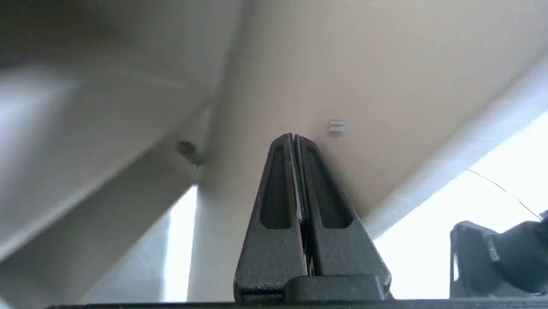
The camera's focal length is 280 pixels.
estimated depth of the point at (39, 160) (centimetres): 35
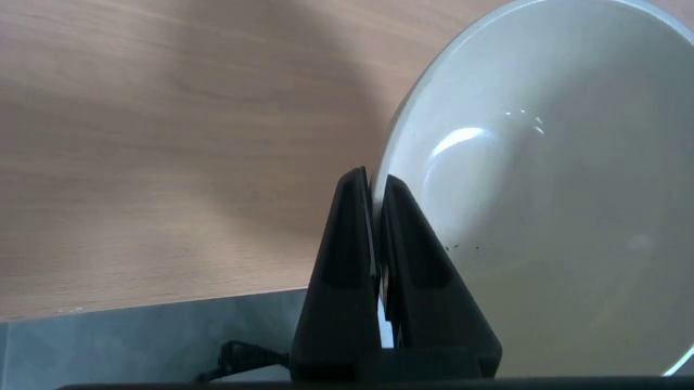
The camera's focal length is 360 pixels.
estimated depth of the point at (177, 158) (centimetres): 17
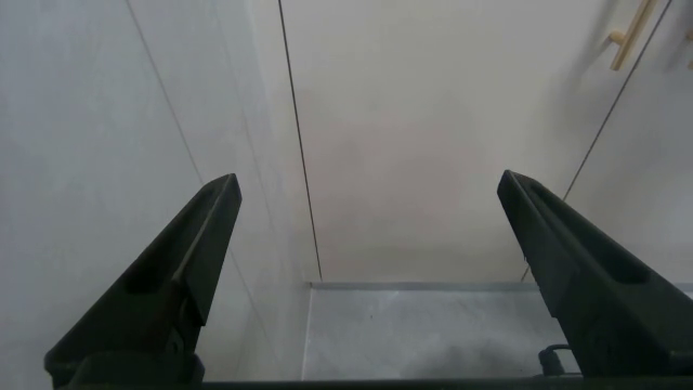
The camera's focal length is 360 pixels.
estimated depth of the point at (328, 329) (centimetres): 74
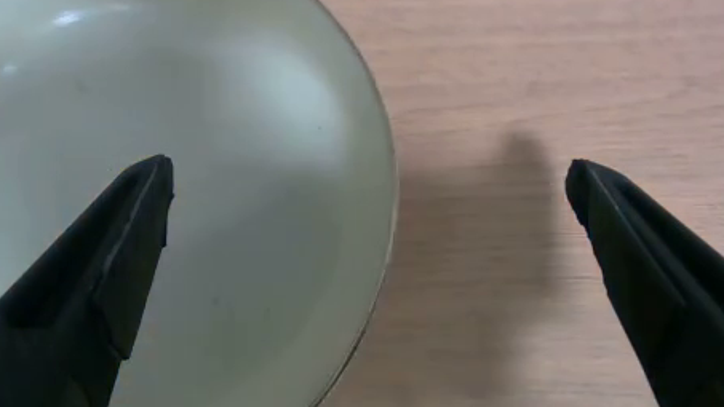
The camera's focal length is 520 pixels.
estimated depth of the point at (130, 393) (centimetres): 14
